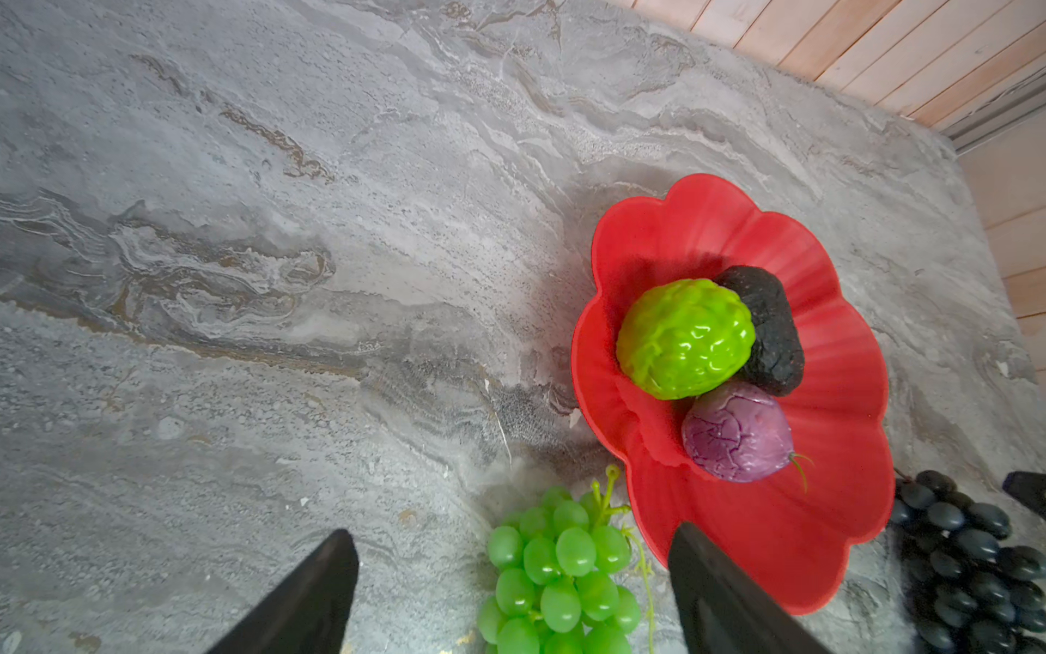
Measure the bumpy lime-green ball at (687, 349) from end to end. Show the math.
Actual size ≈ 6.4 cm
Endpoints: (668, 284), (701, 393)
Size in the image = √((701 - 668)² + (393 - 284)²) = 114 px
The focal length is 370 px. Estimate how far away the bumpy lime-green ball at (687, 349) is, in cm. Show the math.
Distance from the camera = focal length × actual size / size in the image = 370 × 6.4 / 114 = 20.8 cm
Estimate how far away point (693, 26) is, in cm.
42.0
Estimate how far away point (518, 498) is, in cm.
21.8
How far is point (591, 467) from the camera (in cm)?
23.7
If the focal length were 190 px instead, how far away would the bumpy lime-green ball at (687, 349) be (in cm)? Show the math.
Distance from the camera = focal length × actual size / size in the image = 190 × 6.4 / 114 = 10.7 cm
